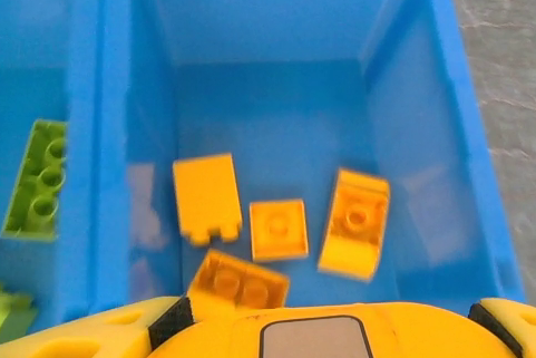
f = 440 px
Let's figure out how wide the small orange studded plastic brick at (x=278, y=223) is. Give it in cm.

3.2

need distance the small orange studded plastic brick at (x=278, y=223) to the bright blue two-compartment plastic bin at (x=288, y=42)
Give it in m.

0.116

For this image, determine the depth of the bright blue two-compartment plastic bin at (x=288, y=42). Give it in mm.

282

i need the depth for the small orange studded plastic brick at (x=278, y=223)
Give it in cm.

25.2

